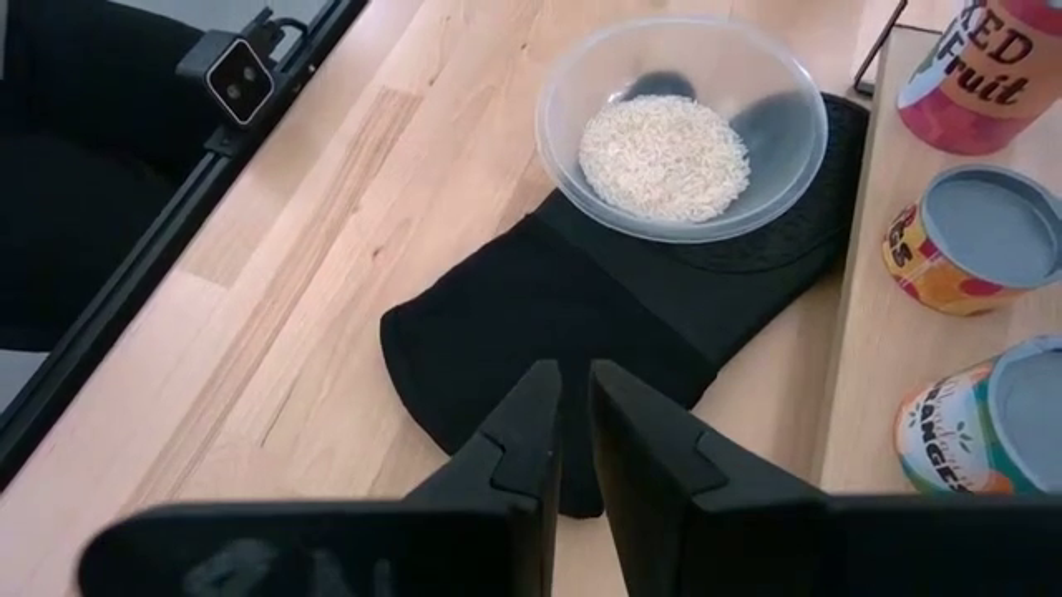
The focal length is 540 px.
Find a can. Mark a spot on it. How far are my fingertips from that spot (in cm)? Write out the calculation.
Where the fingertips would meet: pixel (581, 389), depth ≈ 10.9 cm
Can: pixel (983, 88), depth ≈ 26.3 cm
Ahead = object depth - fingertip depth = 26.3 - 10.9 = 15.4 cm
Right of the fingertips ≈ 21.4 cm
Down from the fingertips ≈ -12.2 cm
Distance = √(ahead² + right² + down²) = √(15.4² + 21.4² + (-12.2)²) = 29.1 cm
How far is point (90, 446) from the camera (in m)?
0.30
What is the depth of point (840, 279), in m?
0.31
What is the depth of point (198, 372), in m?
0.32
